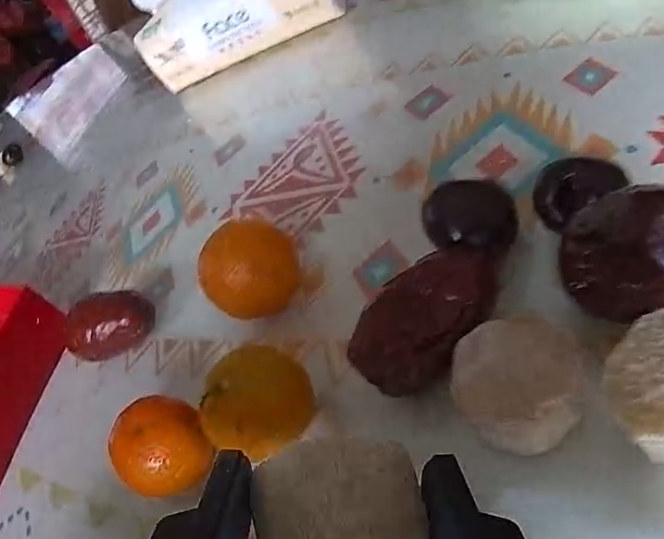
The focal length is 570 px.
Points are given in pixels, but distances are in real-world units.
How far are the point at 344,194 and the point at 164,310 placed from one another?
3.62 inches

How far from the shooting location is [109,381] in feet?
0.758

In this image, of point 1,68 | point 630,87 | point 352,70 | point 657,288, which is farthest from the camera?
point 1,68

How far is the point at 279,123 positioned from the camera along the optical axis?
0.289 meters

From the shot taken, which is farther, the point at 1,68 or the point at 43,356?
the point at 1,68

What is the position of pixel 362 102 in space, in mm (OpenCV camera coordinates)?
(14, -79, 262)

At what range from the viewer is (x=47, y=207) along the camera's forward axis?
1.347ft

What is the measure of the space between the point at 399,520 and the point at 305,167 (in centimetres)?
17.7

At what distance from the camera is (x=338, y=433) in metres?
0.159

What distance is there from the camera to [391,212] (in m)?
0.205

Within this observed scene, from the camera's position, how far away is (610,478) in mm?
114

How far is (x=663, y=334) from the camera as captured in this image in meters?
0.105

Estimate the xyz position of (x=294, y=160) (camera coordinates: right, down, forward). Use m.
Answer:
(-0.017, -0.050, 0.259)

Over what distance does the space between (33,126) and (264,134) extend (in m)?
0.508

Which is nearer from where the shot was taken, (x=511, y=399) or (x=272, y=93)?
(x=511, y=399)

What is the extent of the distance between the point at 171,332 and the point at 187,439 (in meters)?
0.075

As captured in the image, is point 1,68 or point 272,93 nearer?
point 272,93

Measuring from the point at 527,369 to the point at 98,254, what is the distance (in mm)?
260

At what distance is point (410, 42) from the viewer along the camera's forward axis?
0.276m

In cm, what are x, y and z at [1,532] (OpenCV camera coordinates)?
(-15.4, 11.8, 21.1)

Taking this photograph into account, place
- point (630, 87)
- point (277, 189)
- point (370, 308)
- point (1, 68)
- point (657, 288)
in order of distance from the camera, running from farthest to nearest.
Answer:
point (1, 68) > point (277, 189) > point (630, 87) > point (370, 308) > point (657, 288)

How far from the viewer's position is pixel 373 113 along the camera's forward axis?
251 mm

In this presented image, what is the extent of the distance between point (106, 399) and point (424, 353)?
15.0 centimetres
